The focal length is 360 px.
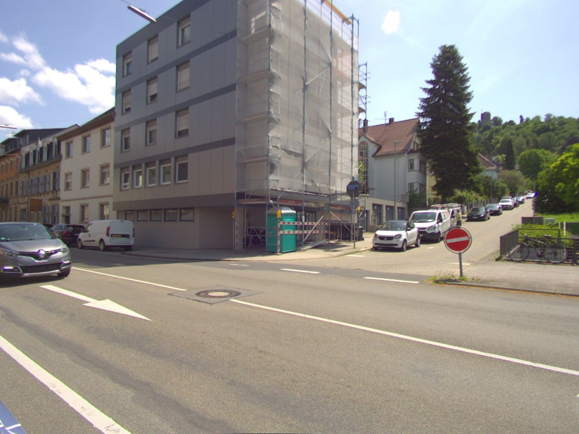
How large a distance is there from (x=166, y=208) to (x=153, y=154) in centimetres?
400

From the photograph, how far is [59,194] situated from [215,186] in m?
24.5

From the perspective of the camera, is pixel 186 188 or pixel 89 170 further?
pixel 89 170

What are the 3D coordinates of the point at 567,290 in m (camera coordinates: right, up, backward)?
(5.76, -1.48, -7.84)

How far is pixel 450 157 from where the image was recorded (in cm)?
4478

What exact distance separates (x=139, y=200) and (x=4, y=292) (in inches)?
673

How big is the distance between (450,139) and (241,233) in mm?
36881

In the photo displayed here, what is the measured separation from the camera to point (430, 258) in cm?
1607

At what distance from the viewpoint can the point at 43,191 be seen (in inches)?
1498

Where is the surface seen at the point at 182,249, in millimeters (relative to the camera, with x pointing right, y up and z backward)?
(-6486, -1932, -21608)

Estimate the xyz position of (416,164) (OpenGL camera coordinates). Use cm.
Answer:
(1608, 651, -4684)

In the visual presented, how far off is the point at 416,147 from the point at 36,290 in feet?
166

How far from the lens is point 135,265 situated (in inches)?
515

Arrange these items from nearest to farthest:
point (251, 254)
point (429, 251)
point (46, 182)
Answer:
1. point (251, 254)
2. point (429, 251)
3. point (46, 182)

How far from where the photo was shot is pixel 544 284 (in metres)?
8.63

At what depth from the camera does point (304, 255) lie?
56.9 feet

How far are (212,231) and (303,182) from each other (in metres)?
5.91

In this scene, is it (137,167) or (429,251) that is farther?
(137,167)

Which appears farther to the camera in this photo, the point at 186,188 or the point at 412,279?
the point at 186,188

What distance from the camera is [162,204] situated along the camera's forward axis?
2237 centimetres

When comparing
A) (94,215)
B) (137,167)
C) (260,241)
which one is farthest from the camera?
(94,215)

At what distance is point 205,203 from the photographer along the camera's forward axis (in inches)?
776

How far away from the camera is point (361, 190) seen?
19549 mm
